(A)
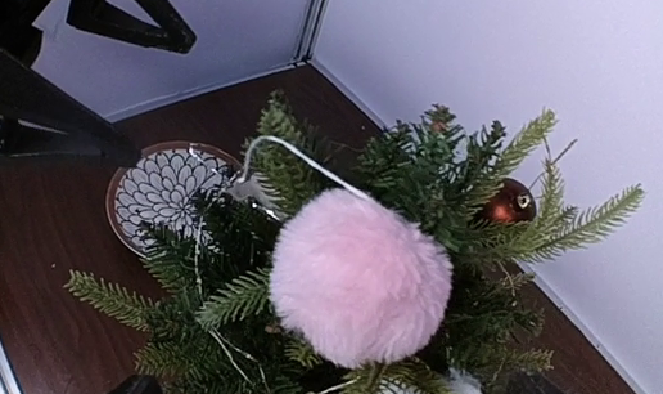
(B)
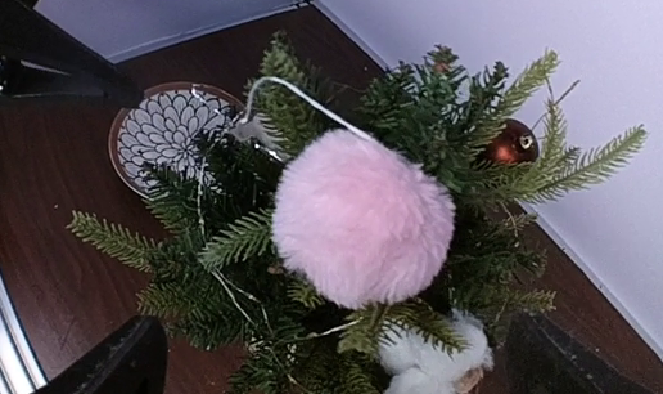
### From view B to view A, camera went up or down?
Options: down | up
up

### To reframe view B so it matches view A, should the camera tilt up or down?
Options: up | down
up

